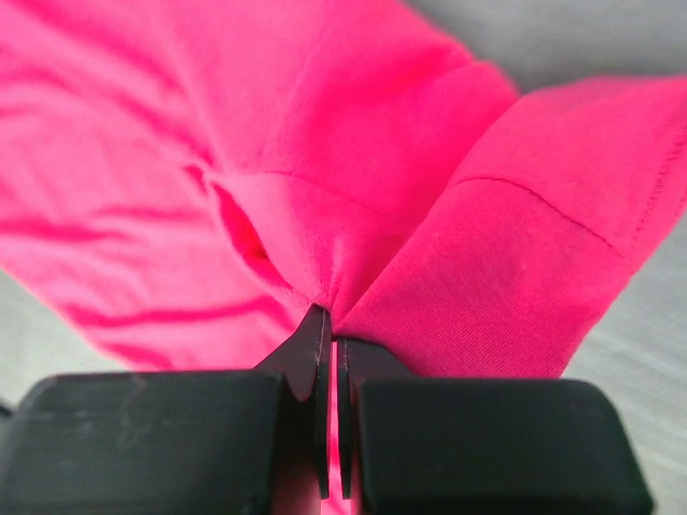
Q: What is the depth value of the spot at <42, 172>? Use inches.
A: 11 in
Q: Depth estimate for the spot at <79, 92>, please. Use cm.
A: 25 cm
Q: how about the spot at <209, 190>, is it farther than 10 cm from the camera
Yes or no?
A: yes
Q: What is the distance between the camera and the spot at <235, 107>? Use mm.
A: 219 mm
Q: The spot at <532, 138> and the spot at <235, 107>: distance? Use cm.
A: 15 cm
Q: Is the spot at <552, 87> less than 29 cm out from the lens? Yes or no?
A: yes
